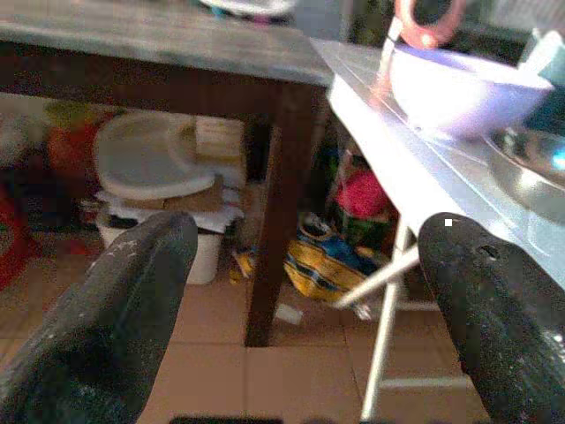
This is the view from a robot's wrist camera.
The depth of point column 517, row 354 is 6 cm.
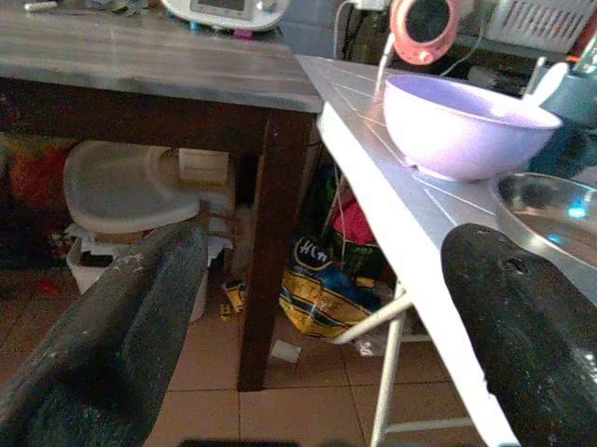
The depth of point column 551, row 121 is 30 cm.
